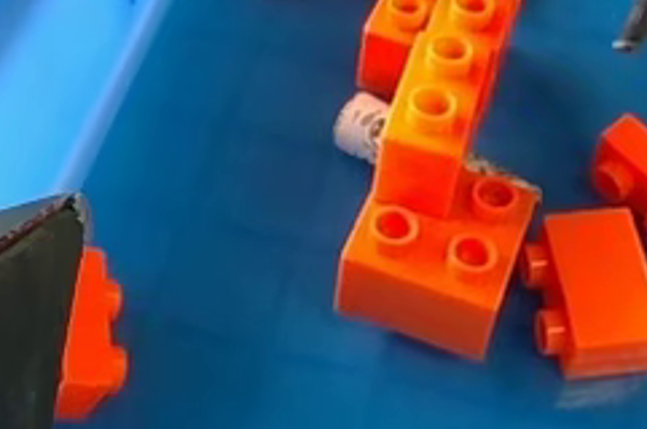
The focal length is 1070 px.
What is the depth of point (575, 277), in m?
0.201
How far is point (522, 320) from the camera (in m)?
0.211
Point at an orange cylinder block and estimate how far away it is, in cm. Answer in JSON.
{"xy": [602, 323], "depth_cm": 19.6}
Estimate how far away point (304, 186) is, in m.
0.229
